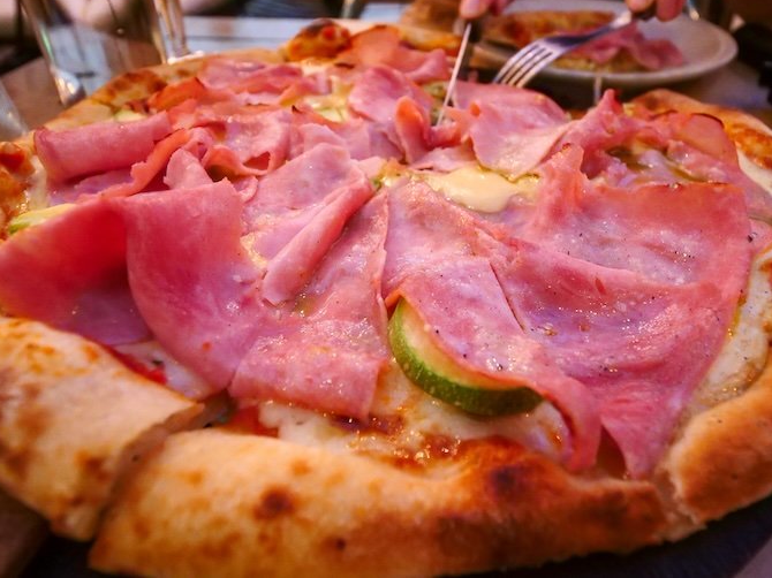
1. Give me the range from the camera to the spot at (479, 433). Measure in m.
0.302
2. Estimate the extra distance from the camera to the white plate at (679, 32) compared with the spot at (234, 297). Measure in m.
0.367
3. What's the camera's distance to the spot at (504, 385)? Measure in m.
0.293
